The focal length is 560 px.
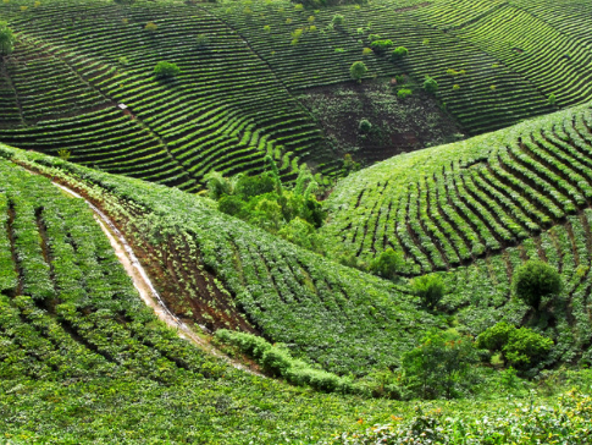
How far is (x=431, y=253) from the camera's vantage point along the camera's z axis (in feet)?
141

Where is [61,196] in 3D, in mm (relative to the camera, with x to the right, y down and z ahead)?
(-14863, -1666, 35067)

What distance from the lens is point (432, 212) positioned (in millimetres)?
47866

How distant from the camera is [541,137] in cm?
5214

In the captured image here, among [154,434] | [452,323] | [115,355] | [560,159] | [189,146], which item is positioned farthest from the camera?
[189,146]

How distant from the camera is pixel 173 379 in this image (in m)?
21.8

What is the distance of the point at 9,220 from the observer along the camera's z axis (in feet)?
101

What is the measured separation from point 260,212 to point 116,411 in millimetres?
27426

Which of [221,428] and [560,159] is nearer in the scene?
[221,428]

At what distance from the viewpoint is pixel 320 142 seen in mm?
74827

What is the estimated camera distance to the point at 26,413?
18398 mm

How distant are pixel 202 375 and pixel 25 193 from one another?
19.3 metres

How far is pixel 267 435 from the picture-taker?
17568 mm

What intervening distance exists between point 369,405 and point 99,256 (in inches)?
632

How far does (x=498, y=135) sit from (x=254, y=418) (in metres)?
47.8

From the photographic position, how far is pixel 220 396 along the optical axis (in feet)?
68.6

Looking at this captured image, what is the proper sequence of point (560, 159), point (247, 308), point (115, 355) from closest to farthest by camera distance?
point (115, 355) < point (247, 308) < point (560, 159)

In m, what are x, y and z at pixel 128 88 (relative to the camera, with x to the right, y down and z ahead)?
(-21.60, -17.26, 71.14)

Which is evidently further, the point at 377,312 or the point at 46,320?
the point at 377,312

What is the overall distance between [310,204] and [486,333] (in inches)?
907

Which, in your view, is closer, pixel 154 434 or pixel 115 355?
pixel 154 434

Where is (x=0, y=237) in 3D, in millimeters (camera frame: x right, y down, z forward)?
(-15223, 784, 28489)

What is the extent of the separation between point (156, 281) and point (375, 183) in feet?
110
